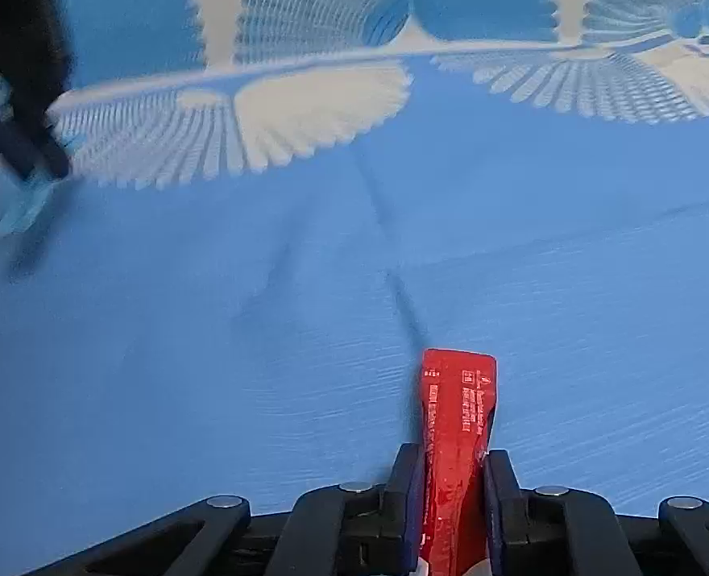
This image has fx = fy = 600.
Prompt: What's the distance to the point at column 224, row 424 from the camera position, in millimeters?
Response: Around 187 mm.

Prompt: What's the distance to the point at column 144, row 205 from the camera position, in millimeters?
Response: Around 307 mm.

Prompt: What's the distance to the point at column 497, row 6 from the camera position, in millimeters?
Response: Around 459 mm.

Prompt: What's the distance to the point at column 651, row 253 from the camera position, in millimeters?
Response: Around 237 mm.

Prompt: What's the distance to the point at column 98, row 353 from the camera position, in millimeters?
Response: Around 219 mm.

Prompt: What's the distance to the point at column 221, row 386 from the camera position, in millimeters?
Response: Around 201 mm.

